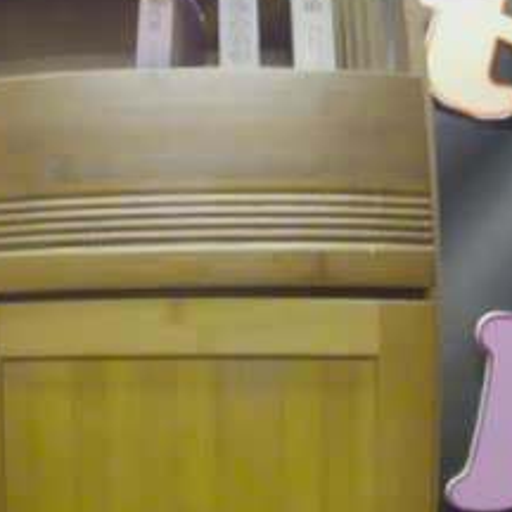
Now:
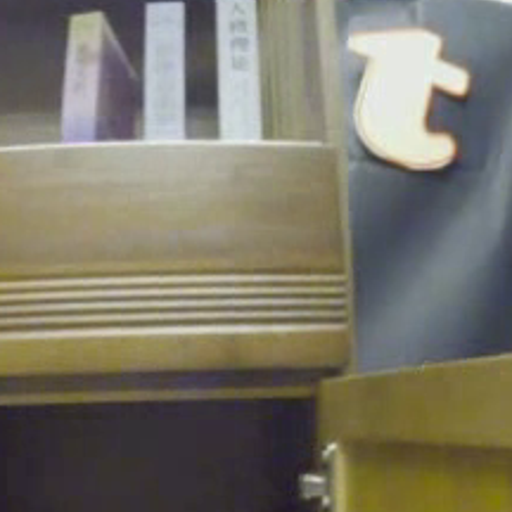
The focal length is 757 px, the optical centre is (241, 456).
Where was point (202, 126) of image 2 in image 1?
[278, 63]
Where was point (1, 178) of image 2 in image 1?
[87, 99]
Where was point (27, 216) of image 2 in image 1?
[113, 135]
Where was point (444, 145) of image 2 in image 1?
[509, 97]
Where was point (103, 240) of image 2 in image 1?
[191, 159]
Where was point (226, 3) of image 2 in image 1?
out of view
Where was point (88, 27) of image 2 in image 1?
out of view
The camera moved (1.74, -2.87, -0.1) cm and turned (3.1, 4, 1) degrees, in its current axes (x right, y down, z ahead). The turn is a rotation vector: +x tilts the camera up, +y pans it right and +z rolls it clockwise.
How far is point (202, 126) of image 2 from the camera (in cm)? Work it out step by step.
In image 1: (278, 63)
Lens distortion: too large to triangulate
Depth by eye ≈ 65.1 cm
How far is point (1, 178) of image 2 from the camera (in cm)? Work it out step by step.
In image 1: (87, 99)
Lens distortion: too large to triangulate
Depth by eye ≈ 38.0 cm
